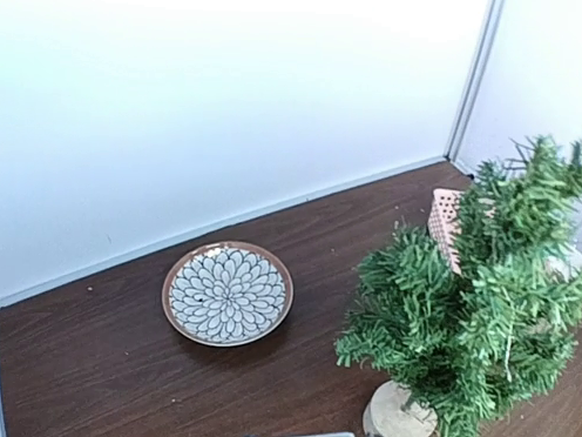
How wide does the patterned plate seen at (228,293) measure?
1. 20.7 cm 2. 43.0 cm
1
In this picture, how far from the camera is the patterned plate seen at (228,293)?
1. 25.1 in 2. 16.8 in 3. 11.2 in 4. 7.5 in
1
